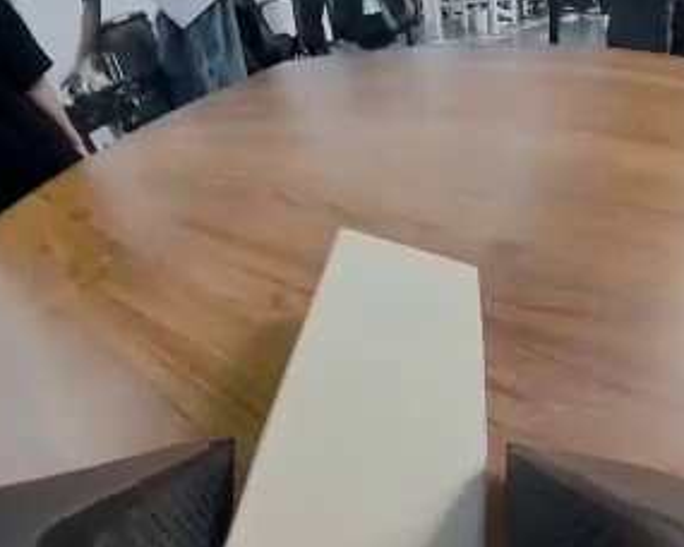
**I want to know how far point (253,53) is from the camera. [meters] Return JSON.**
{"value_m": 1.845}

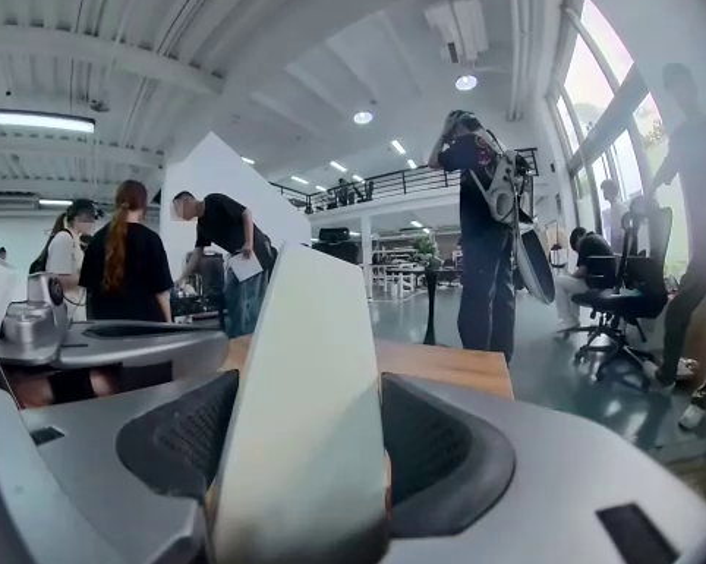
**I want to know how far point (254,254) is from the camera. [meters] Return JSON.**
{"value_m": 1.655}

